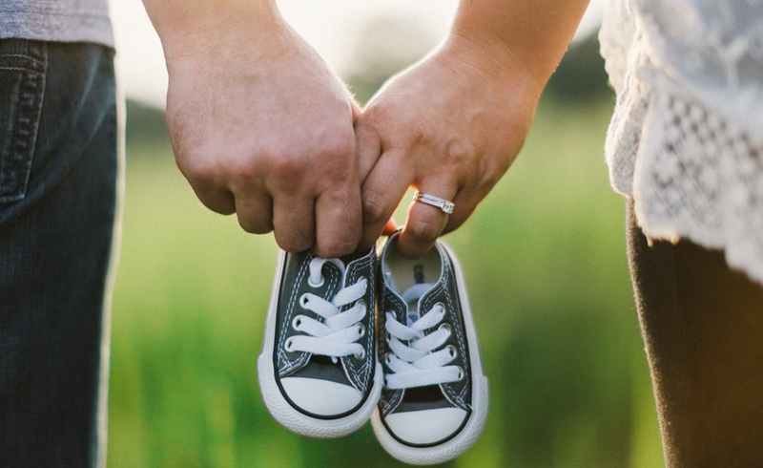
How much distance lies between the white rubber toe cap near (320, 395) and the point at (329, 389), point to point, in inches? It's about 0.2 inches.
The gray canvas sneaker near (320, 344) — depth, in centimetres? The gray canvas sneaker near (320, 344) sits about 50.0 centimetres away.
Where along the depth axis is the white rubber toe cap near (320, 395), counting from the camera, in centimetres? Looks like 48.2 centimetres.
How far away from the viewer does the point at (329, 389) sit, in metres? It's about 0.484 metres away.
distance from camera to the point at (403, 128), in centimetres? Looks like 50.1 centimetres.
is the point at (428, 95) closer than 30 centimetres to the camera No
